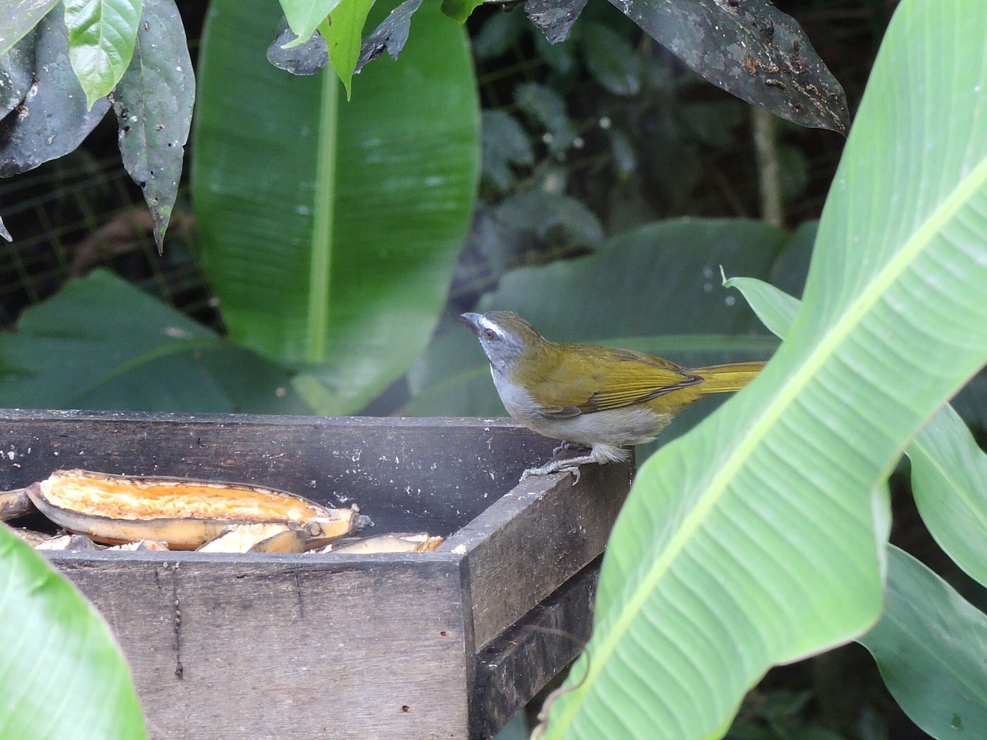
> Say which is more distant from the camera: the surface at [944, 469] or the large green leaf at [615, 308].
the large green leaf at [615, 308]
> how far is it the large green leaf at [615, 308] to the bird at [589, 388]
Roughly is fine.
26cm
> Depth of the bird at [589, 388] from the viewer? Roughly is fine.
106cm
> Depth check: which is nearer the camera, the surface at [858, 419] or the surface at [793, 67]?
the surface at [858, 419]
